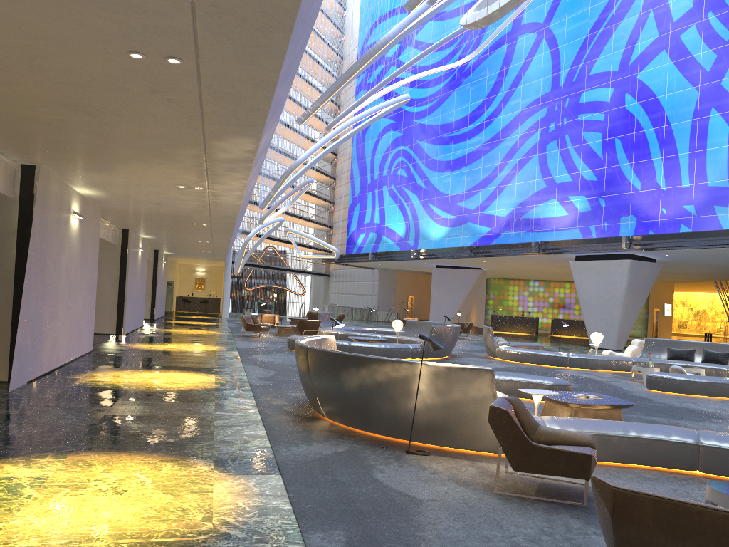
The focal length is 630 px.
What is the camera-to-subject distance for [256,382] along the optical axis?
11.4 meters

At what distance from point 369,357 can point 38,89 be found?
4305 mm

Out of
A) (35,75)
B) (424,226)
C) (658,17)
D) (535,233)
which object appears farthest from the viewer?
(424,226)

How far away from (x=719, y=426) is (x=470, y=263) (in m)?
29.4

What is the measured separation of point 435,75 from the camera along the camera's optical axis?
130 feet

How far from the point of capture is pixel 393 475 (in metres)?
5.91

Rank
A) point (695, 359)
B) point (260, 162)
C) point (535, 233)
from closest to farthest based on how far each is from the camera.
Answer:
1. point (260, 162)
2. point (695, 359)
3. point (535, 233)

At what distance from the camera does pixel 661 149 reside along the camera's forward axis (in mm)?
25718

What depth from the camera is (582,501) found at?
5457 millimetres

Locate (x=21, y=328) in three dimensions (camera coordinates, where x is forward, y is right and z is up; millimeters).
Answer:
(9458, -5149, -504)

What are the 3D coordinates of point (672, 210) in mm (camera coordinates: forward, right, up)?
(25137, 12266, 3369)

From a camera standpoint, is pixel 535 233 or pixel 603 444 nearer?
pixel 603 444

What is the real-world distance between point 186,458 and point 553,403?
213 inches

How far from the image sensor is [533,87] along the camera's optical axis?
105ft

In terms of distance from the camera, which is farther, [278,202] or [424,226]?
[424,226]

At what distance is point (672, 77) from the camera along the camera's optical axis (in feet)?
83.5

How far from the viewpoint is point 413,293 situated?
5711 cm

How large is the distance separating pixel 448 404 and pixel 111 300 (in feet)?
53.7

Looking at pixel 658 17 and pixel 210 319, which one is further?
pixel 210 319

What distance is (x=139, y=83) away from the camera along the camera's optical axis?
568cm

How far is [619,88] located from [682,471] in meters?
24.9

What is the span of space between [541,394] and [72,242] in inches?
375

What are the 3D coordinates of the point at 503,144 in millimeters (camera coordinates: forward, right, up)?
(33819, 7460, 8081)
